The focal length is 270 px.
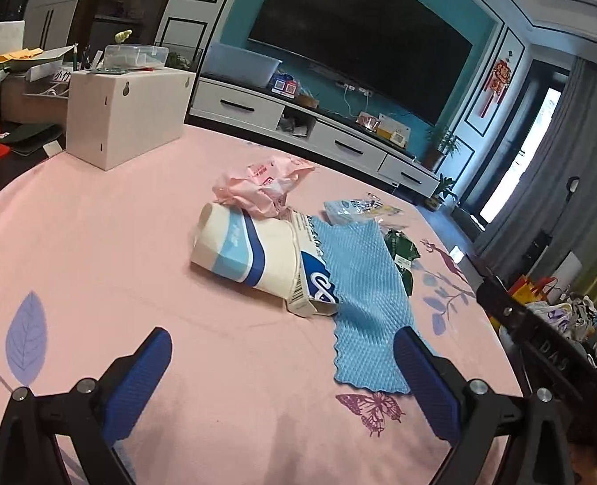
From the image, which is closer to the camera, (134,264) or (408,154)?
(134,264)

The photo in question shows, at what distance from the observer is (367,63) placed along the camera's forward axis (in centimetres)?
171.1

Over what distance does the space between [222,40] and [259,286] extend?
209.5cm

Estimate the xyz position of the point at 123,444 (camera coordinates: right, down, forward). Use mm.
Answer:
(-92, 108, 91)

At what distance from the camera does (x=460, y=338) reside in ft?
0.963

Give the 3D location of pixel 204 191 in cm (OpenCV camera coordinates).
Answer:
(-11.3, -6.3, 31.3)

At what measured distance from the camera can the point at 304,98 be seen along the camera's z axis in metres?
1.706

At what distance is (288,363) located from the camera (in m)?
0.181

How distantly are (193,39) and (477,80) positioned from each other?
96.59 inches

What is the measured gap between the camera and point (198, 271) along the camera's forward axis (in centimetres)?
21.3

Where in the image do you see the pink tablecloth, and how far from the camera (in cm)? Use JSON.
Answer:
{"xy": [159, 252], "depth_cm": 21.1}

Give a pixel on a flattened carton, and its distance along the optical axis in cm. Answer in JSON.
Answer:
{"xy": [314, 277], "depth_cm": 23.6}

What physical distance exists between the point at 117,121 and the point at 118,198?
98mm

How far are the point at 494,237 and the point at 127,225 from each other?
8.462 feet

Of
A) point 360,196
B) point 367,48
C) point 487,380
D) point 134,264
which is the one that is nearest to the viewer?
point 134,264

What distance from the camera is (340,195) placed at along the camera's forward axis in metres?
0.471

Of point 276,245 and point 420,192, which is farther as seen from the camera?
point 420,192

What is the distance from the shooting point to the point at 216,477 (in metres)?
0.100

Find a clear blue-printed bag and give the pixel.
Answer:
[358,209]

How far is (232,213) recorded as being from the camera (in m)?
0.219

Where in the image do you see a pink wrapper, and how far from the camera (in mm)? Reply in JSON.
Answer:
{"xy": [260, 186], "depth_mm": 224}

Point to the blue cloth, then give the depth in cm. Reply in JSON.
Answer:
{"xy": [362, 295], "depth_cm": 25.0}
